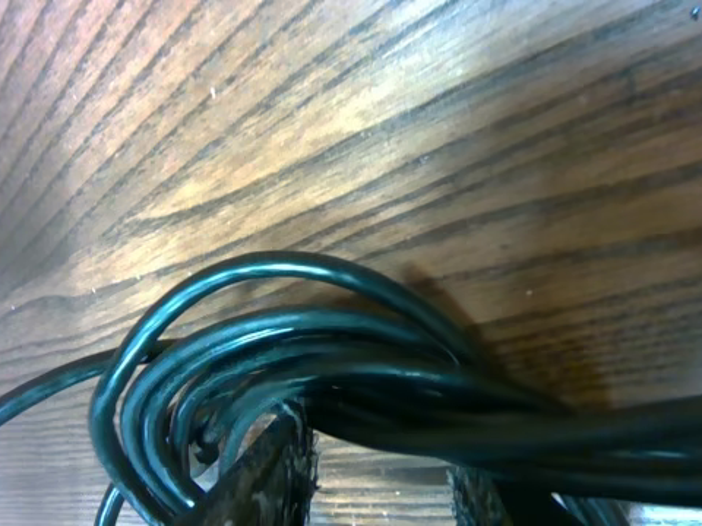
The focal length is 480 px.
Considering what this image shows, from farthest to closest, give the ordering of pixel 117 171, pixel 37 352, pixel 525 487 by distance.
1. pixel 37 352
2. pixel 117 171
3. pixel 525 487

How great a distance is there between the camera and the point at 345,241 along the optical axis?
0.099m

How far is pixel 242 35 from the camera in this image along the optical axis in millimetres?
95

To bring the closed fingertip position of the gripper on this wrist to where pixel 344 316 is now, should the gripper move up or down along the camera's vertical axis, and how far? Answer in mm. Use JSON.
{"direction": "up", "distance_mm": 24}

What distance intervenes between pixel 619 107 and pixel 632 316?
0.034m

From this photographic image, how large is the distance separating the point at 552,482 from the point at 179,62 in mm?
108

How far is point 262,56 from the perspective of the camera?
0.094 metres

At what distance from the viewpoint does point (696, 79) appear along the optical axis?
6.0cm

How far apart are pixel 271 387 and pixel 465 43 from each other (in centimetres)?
7.3

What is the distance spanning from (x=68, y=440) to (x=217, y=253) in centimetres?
13.5

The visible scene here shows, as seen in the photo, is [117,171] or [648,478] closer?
[648,478]

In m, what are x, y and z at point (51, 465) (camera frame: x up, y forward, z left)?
(-0.088, 0.216, 0.129)

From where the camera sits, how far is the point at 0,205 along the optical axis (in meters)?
0.162

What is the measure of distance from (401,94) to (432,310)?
1.55 inches

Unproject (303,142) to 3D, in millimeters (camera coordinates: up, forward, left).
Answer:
(24, 96, 9)

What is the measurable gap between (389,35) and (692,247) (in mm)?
59

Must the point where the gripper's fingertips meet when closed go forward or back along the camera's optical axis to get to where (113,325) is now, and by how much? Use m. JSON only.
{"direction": "forward", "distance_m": 0.059}

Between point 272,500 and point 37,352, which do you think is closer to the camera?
point 272,500

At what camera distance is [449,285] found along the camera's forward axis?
0.296 feet

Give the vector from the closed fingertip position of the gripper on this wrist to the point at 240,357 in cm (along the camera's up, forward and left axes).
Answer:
(1.5, 0.6, 3.1)

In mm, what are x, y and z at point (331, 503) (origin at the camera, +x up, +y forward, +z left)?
(-66, 131, 5)

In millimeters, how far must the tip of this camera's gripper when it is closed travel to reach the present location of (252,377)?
31

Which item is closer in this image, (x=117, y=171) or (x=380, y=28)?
(x=380, y=28)

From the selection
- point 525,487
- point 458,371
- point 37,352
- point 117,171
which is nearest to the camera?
point 525,487

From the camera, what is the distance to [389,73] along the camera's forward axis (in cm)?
8.2

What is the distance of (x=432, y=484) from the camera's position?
4.33 inches

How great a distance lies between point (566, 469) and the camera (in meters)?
0.068
